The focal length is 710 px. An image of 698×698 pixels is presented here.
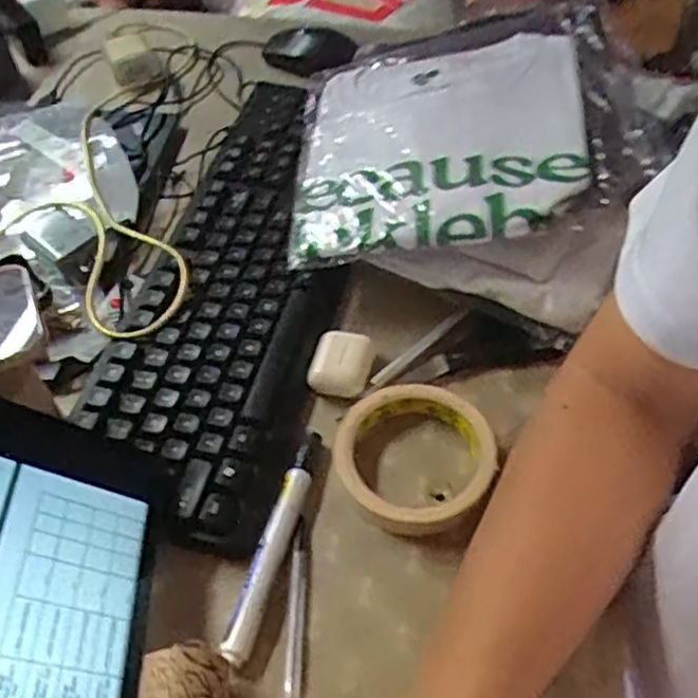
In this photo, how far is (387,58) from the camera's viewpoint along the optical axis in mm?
627

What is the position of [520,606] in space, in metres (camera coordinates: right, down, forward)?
(0.079, 0.119, 0.325)

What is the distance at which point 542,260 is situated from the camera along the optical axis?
1.572 feet

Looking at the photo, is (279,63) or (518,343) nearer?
(518,343)

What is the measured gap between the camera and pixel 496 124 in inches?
20.35

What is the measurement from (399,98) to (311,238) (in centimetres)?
16.1

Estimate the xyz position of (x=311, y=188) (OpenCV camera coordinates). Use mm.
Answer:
(-28, -120, 531)

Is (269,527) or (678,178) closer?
(678,178)

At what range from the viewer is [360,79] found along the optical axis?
61.5cm

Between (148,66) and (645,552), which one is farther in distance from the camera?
(148,66)

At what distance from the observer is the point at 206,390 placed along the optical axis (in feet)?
1.484

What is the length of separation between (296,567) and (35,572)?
0.139 metres

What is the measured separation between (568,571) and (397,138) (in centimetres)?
33.4

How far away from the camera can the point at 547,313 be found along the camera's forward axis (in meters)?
0.473

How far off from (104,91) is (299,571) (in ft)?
1.993

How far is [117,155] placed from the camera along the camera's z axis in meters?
0.613

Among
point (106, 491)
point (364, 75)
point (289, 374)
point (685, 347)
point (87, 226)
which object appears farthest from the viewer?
point (364, 75)

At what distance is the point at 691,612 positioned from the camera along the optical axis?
330 millimetres

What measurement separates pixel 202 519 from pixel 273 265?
0.202 meters

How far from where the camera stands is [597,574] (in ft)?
1.142

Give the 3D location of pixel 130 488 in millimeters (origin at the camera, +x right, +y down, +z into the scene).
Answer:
(-124, 79, 400)

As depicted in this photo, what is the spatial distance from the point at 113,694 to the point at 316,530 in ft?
0.457

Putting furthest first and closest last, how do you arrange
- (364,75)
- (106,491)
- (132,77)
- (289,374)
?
(132,77) > (364,75) > (289,374) > (106,491)
